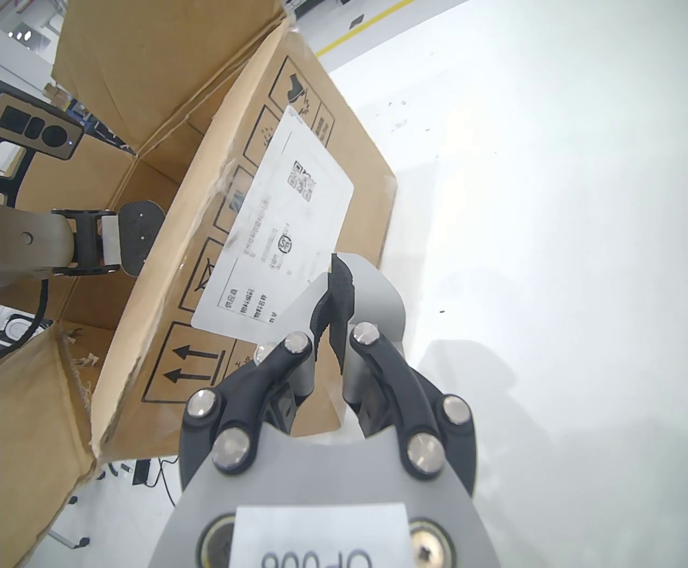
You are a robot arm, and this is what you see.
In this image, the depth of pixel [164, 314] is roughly 105 mm.
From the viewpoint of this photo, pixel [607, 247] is 142 mm away.
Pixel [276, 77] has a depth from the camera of 139 mm.
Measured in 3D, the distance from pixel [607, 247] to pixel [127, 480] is 2158 mm.
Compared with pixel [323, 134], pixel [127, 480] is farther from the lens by 1182 mm.
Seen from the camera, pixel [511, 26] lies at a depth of 240 mm.
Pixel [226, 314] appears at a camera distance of 125 mm.
